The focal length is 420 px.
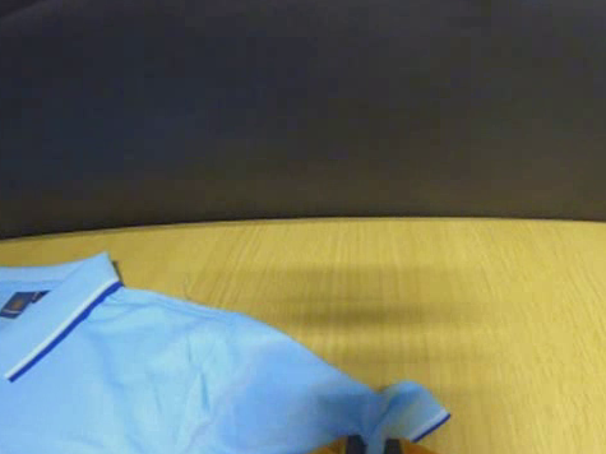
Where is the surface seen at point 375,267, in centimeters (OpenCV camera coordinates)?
(4.6, 2.9, 25.5)

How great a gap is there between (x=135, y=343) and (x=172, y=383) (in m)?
0.042

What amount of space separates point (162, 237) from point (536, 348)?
10.90 inches

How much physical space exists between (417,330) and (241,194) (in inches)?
6.48

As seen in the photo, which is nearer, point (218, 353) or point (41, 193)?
point (218, 353)

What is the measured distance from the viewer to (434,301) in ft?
0.723

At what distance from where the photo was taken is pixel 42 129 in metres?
0.236

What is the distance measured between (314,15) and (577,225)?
0.266 m

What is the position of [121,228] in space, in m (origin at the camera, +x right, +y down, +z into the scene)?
(-0.160, -0.003, 0.335)

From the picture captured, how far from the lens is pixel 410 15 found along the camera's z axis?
0.172m

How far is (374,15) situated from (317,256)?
0.173 meters

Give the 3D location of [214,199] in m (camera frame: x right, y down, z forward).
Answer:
(-0.066, -0.024, 0.298)

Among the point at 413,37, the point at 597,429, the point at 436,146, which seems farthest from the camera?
the point at 436,146

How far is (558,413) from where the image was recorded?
141 millimetres

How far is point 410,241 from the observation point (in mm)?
276

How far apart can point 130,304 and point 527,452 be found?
240 millimetres

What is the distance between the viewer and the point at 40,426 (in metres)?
0.160

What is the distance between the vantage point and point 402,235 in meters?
0.283

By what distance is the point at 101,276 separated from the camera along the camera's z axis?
0.863 ft

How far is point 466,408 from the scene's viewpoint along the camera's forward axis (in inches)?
6.09

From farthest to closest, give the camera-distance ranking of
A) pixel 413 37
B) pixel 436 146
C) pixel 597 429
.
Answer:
pixel 436 146
pixel 413 37
pixel 597 429

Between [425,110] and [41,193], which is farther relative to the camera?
[41,193]

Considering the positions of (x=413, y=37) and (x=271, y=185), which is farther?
(x=271, y=185)
